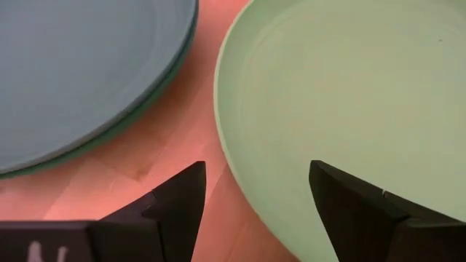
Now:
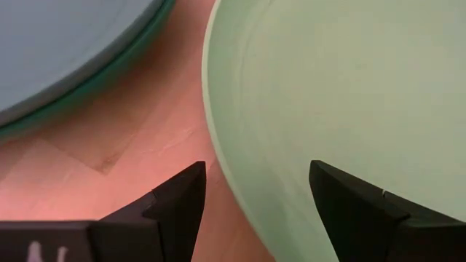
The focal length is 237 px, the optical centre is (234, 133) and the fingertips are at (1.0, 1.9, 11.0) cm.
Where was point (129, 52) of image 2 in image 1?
[161, 89]
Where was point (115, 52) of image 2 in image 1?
[151, 90]
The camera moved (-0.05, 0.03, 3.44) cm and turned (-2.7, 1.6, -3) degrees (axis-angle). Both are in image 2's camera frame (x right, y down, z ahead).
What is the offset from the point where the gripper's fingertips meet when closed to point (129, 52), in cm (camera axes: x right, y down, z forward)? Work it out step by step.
In image 1: (161, 89)
Lens distortion: small
With the camera's turn undone = (161, 89) rotated by (2.7, -1.6, 3) degrees = (156, 73)
Disparity in x = 156 - 129 = 27 px
Pixels from centre = 156 - 234 = -78 px
Depth = (focal length * move right - pixels from centre * move ahead) / disparity = (237 * (-0.05) - (-78) * 3.44) / 27 = (-11.85 - (-268.32)) / 27 = 256.47 / 27 = 9.5 cm
Right of the camera = (x - centre x) * depth / focal length = (129 - 234) * 9.5 / 237 = -4.2 cm
Down from the camera = (y - centre y) * depth / focal length = (52 - 133) * 9.5 / 237 = -3.2 cm
From the fingertips = (right, down, depth) - fingertips = (-4.2, -3.2, 9.5) - (1.0, 1.9, 11.0) = (-5.2, -5.1, -1.5) cm
Between the fingers? no
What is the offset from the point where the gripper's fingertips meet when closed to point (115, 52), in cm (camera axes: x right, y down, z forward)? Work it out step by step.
In image 1: (151, 90)
Lens distortion: small
With the camera's turn undone = (151, 90) rotated by (2.7, -1.6, 3) degrees = (145, 73)
Disparity in x = 145 - 115 = 30 px
Pixels from centre = 145 - 234 = -89 px
Depth = (focal length * move right - pixels from centre * move ahead) / disparity = (237 * (-0.05) - (-89) * 3.44) / 30 = (-11.85 - (-306.16)) / 30 = 294.31 / 30 = 9.8 cm
Right of the camera = (x - centre x) * depth / focal length = (115 - 234) * 9.8 / 237 = -4.9 cm
Down from the camera = (y - centre y) * depth / focal length = (52 - 133) * 9.8 / 237 = -3.3 cm
From the fingertips = (right, down, depth) - fingertips = (-4.9, -3.3, 9.8) - (1.0, 1.9, 11.0) = (-5.9, -5.2, -1.2) cm
Between the fingers? no
